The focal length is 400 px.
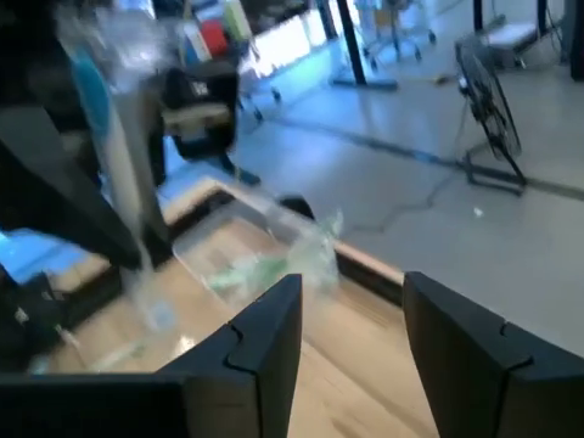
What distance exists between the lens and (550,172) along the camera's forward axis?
175.8 centimetres

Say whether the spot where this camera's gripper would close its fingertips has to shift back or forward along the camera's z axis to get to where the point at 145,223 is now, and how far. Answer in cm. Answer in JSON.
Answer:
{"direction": "forward", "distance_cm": 4.5}

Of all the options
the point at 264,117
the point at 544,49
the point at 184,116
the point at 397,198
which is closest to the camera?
the point at 184,116

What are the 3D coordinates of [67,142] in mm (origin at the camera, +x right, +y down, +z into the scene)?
(-100, -34, 183)

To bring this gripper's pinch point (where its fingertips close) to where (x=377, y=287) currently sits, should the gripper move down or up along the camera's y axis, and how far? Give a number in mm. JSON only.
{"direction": "down", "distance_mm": 63}

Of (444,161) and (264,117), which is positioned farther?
(264,117)

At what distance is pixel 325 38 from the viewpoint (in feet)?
12.61

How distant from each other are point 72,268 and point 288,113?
2854 mm

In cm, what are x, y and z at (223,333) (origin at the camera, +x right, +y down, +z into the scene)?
(-1.2, 2.0, 7.0)

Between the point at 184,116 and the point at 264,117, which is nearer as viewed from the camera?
the point at 184,116

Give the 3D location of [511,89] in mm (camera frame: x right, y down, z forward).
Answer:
(1456, -859, 2482)

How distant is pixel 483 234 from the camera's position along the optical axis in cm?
160.6

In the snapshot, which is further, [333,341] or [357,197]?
[357,197]

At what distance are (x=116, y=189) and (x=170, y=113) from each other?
0.07 m

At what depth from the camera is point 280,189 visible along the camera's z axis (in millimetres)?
2450

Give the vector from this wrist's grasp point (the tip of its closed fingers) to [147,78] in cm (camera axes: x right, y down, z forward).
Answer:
(-8.4, -8.3, 7.6)

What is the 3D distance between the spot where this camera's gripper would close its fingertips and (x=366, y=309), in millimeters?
358

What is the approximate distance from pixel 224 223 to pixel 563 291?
1.25 meters

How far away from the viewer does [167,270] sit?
0.64 meters

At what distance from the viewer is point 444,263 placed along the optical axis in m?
1.56

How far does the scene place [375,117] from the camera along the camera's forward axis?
281.8 centimetres

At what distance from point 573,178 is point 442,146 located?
72.3cm

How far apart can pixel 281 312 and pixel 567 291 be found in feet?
5.12

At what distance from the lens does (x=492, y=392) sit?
5.9 cm

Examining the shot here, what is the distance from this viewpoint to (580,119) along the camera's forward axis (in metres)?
1.99

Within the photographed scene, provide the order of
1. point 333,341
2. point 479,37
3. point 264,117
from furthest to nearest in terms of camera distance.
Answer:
point 264,117 → point 479,37 → point 333,341

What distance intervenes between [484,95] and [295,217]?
4.965 feet
